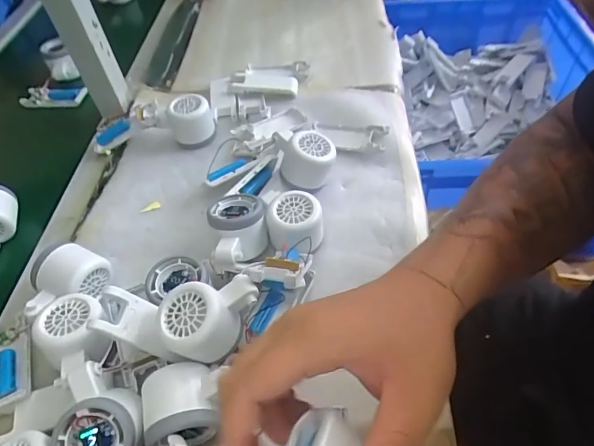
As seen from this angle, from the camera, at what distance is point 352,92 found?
64.9cm

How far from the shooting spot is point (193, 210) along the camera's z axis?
531 mm

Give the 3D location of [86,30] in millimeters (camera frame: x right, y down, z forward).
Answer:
(-274, -252, 569)

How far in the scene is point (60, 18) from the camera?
545 millimetres

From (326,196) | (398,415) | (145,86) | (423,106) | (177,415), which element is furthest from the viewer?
(423,106)

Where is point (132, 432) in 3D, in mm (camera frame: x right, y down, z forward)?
(-122, 155, 324)

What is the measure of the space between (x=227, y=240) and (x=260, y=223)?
0.123 feet

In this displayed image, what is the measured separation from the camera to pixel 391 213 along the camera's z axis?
19.75 inches

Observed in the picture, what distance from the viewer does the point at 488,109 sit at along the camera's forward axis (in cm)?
88.3

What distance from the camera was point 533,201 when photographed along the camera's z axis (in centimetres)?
30.9

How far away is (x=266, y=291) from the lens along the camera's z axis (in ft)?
1.40

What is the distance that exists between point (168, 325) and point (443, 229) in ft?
0.73

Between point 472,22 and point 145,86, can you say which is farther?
point 472,22

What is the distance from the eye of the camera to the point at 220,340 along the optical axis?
349 mm

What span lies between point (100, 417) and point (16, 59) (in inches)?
38.91

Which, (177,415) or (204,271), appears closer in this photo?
(177,415)

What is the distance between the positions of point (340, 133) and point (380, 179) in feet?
0.30

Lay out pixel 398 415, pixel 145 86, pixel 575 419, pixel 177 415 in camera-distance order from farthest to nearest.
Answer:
pixel 145 86
pixel 575 419
pixel 177 415
pixel 398 415

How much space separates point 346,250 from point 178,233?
196 millimetres

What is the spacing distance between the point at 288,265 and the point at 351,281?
4.02 inches

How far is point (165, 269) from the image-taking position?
41.7 centimetres

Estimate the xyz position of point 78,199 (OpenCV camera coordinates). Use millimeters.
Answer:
(-281, -30, 562)

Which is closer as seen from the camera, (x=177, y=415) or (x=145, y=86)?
(x=177, y=415)
